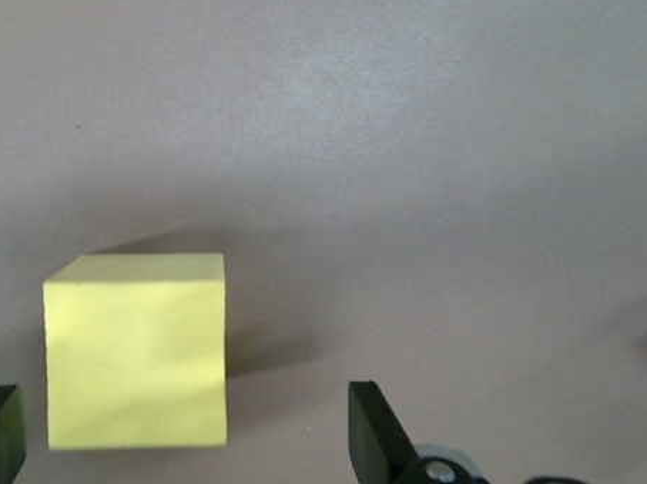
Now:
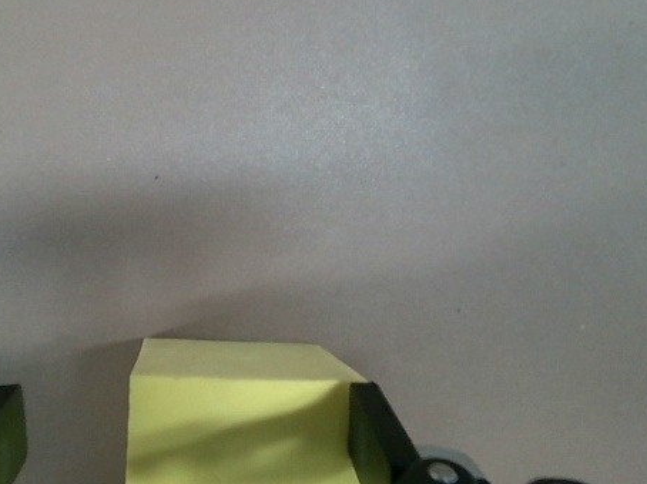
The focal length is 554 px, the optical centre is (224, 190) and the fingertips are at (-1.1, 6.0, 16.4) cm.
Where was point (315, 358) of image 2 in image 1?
[210, 264]
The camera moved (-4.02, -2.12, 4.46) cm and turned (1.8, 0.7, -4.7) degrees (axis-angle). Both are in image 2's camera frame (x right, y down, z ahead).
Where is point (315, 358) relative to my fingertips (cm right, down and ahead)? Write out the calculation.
Match in image 1: (210, 264)
Lens distortion: small
Corrected for the turn = (210, 264) rotated by (-1.8, -0.7, 4.7) degrees = (196, 280)
Disparity in x = 196 - 315 = -119 px
Pixels from centre = 196 - 224 = -28 px
Depth = (focal length * move right - pixels from centre * move ahead) / disparity = (554 * (-4.02) - (-28) * 4.46) / (-119) = (-2227.08 - (-124.88)) / (-119) = -2102.2 / (-119) = 17.7 cm
Right of the camera = (x - centre x) * depth / focal length = (315 - 224) * 17.7 / 554 = 2.9 cm
Down from the camera = (y - centre y) * depth / focal length = (358 - 190) * 17.7 / 554 = 5.4 cm
Offset = (right, down, depth) - fingertips = (2.9, 5.4, 17.7) - (-1.1, 6.0, 16.4) = (4.0, -0.6, 1.3) cm
Would closing now pinch that exact spot? maybe
